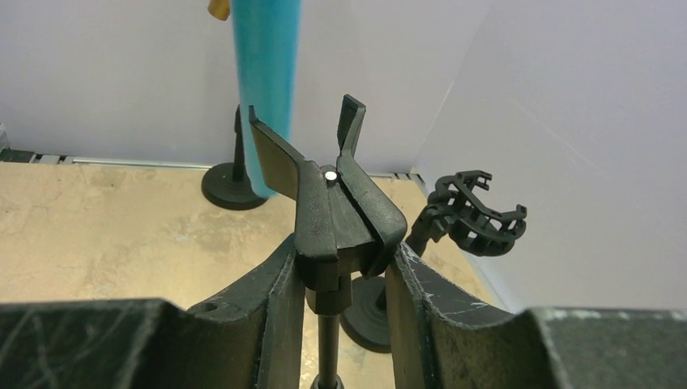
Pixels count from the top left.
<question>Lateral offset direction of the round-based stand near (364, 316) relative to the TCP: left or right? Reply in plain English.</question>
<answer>Right, no doubt.</answer>
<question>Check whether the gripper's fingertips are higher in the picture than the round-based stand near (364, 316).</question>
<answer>Yes.</answer>
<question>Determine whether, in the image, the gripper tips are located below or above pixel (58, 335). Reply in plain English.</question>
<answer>The gripper tips appear above pixel (58, 335) in the image.</answer>
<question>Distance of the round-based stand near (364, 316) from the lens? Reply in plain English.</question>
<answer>Its depth is about 17.5 inches.</answer>
